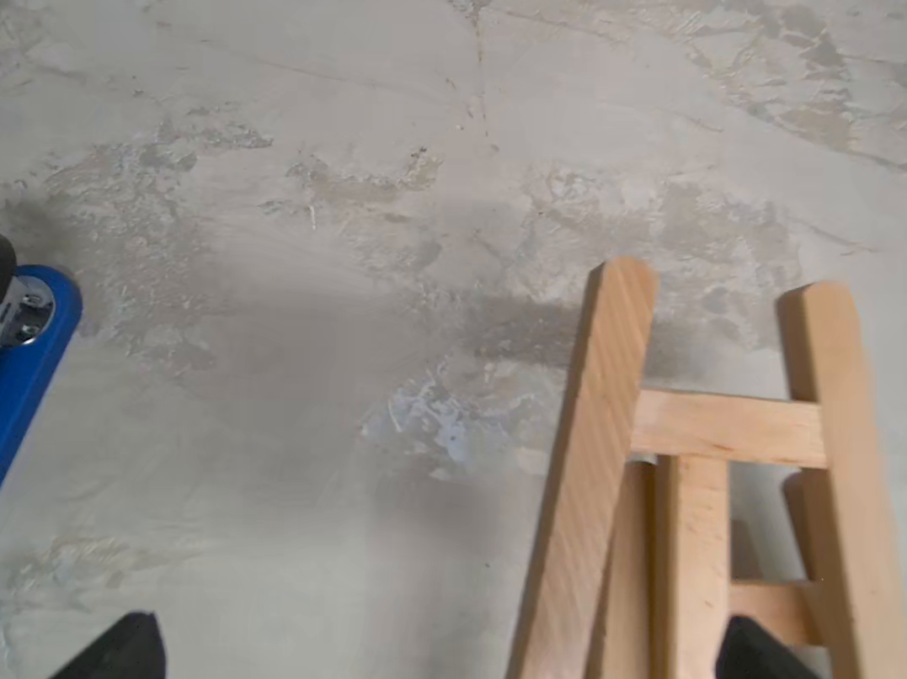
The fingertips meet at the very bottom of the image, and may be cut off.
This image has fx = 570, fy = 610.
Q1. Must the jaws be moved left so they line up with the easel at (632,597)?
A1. no

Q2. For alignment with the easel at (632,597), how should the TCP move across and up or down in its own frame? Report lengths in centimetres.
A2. It's 6.1 centimetres right and 7.1 centimetres down in the gripper's frame.

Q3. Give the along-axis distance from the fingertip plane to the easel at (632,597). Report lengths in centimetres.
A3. The easel at (632,597) is 6.6 centimetres ahead.

